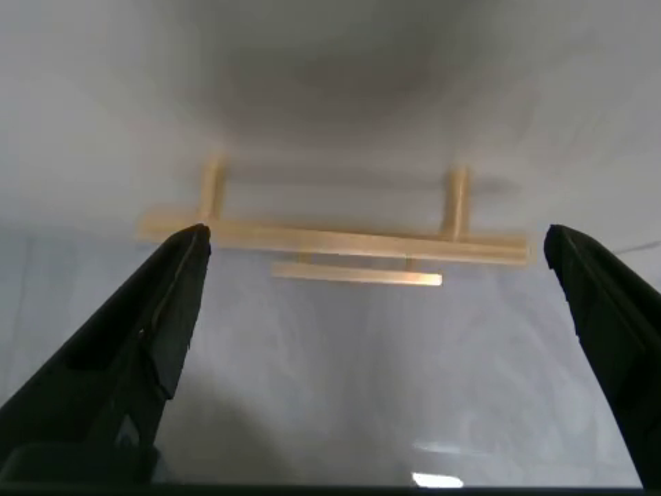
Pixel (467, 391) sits 21.8 inches from the camera.
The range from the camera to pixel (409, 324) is 22.6 inches.
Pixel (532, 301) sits 22.2 inches from the camera.
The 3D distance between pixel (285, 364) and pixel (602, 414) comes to 15.6 inches.
